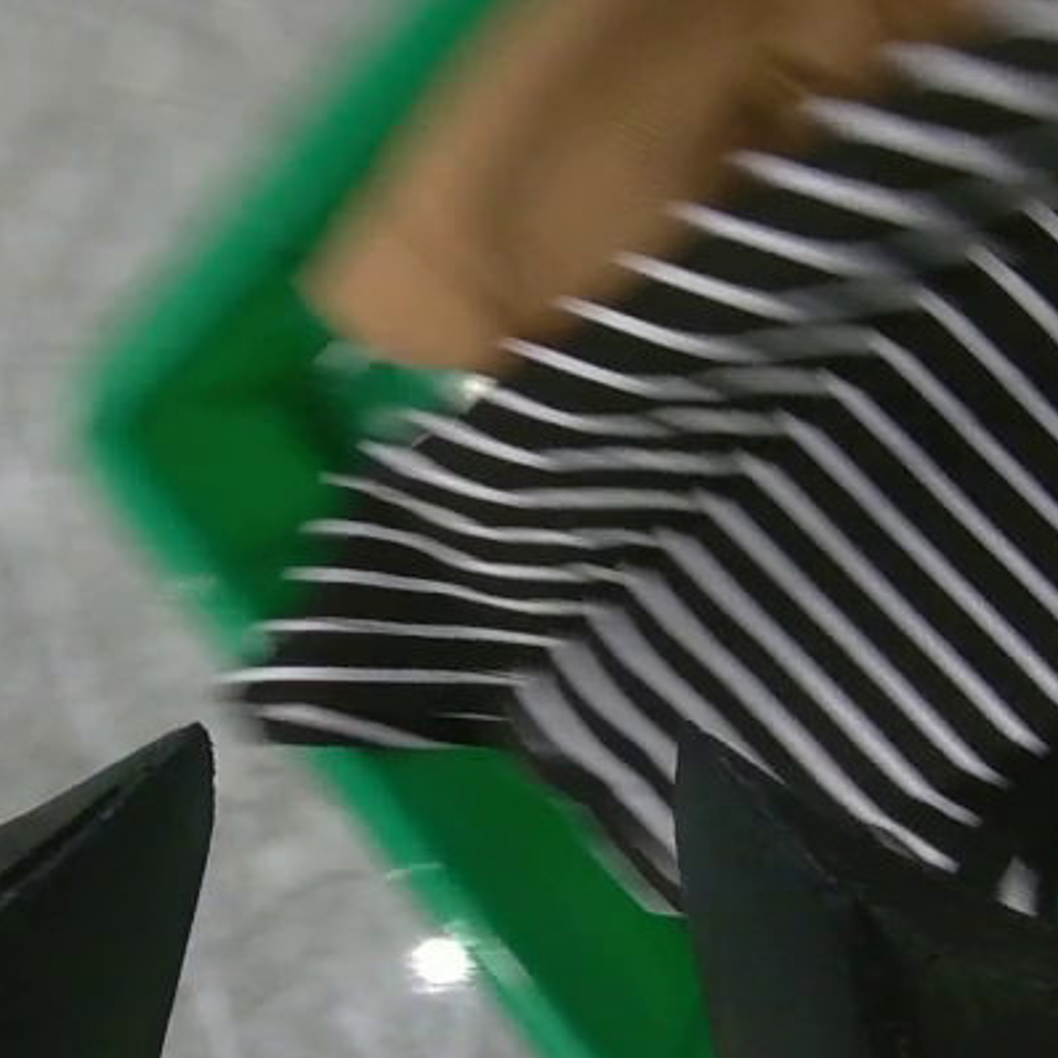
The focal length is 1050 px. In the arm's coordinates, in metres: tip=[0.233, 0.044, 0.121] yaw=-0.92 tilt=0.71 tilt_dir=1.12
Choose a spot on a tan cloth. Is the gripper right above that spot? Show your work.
Tan cloth: at (588, 115)
Where the gripper would land: (569, 650)
Offset right in the picture ≈ 0.002 m
Offset up in the picture ≈ 0.097 m
Picture right, in the arm's axes = (cos(yaw), sin(yaw)) = (cos(-0.92), sin(-0.92)) = (0.606, -0.796)
Picture up, in the arm's axes = (-sin(yaw), cos(yaw)) = (0.796, 0.606)
Move = offset right × picture right + offset up × picture up = 0.002 × (0.606, -0.796) + 0.097 × (0.796, 0.606) = (0.078, 0.057) m
Goal = tip + move = (0.233, 0.044) + (0.078, 0.057) = (0.311, 0.101) m
Length of the move = √(0.078² + 0.057²) = 0.097 m
Lined up (within 0.02 m)? 0.097 ≥ 0.02, so no
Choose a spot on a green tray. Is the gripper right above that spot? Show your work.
Green tray: at (216, 408)
Where the gripper would land: (569, 650)
Offset right in the picture ≈ -0.087 m
Offset up in the picture ≈ 0.045 m
Picture right, in the arm's axes = (cos(yaw), sin(yaw)) = (cos(-0.92), sin(-0.92)) = (0.606, -0.796)
Picture up, in the arm's axes = (-sin(yaw), cos(yaw)) = (0.796, 0.606)
Move = offset right × picture right + offset up × picture up = -0.087 × (0.606, -0.796) + 0.045 × (0.796, 0.606) = (-0.017, 0.097) m
Goal = tip + move = (0.233, 0.044) + (-0.017, 0.097) = (0.216, 0.141) m
Length of the move = √((-0.017)² + 0.097²) = 0.098 m
Lined up (within 0.02 m)? 0.098 ≥ 0.02, so no
